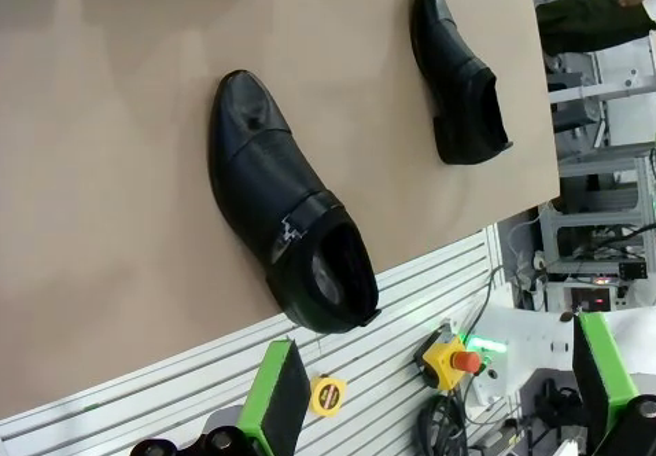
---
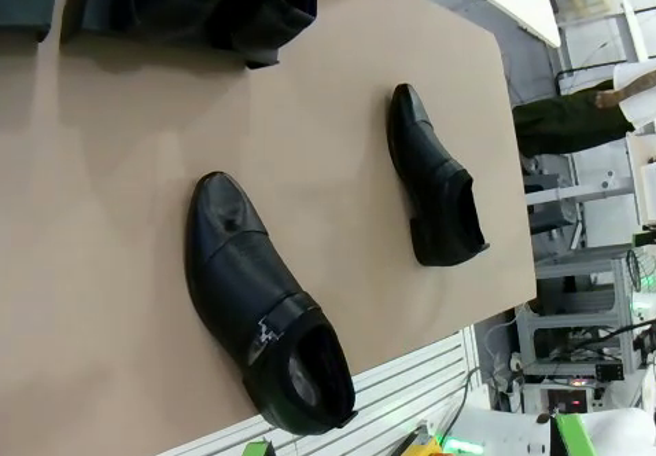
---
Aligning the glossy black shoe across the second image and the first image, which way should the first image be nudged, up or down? down
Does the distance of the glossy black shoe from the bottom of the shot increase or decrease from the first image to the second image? decrease
